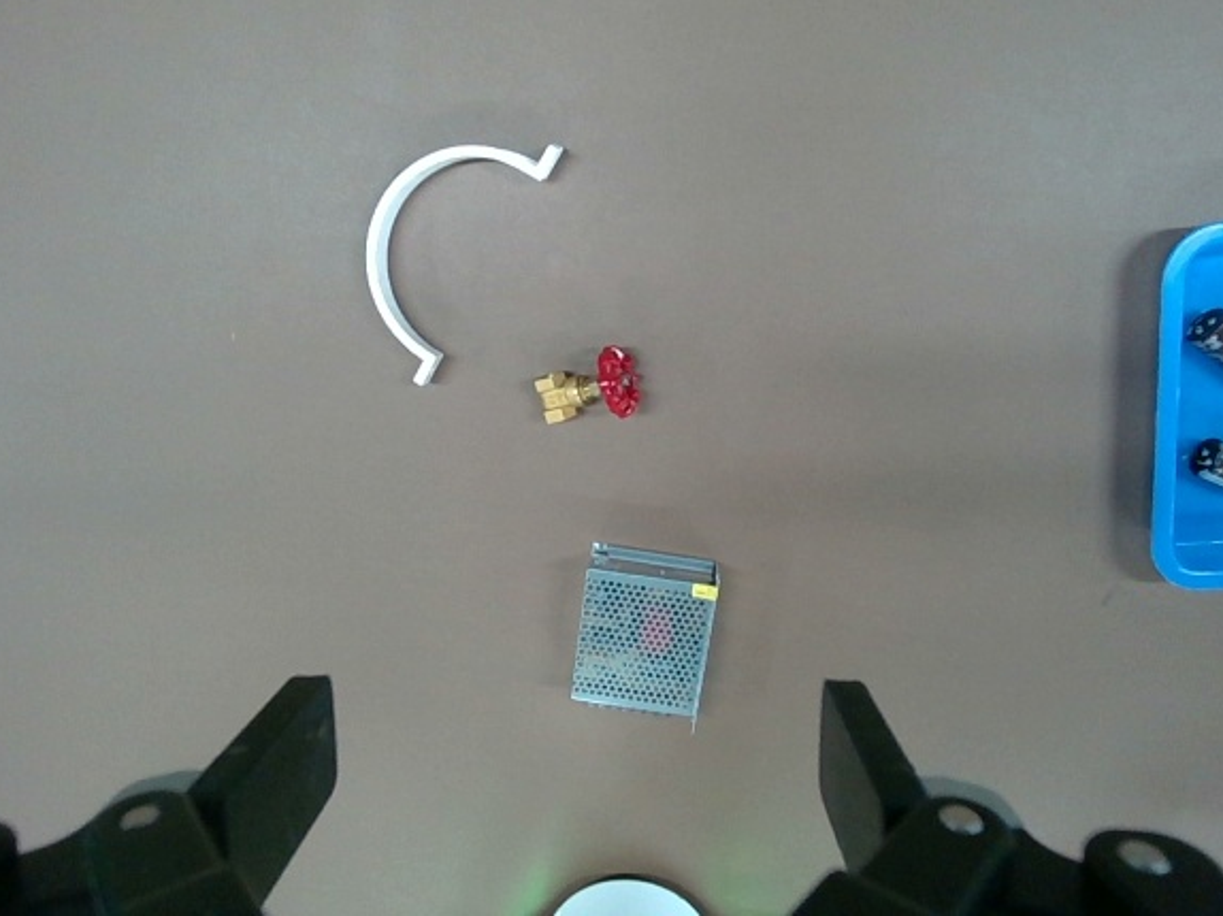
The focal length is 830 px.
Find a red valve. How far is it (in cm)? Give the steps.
Location: (618, 382)
Edges: (620, 348), (620, 416)
Size in the image = 416 - 348 = 68 px
Real size ≈ 4.8 cm
Distance = focal length × real size / size in the image = 830 × 4.8 / 68 = 58.6 cm
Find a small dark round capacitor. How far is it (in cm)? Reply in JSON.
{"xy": [1221, 335], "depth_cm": 56.4}
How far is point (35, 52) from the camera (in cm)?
60.0
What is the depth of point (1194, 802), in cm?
66.5
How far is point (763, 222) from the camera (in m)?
0.596
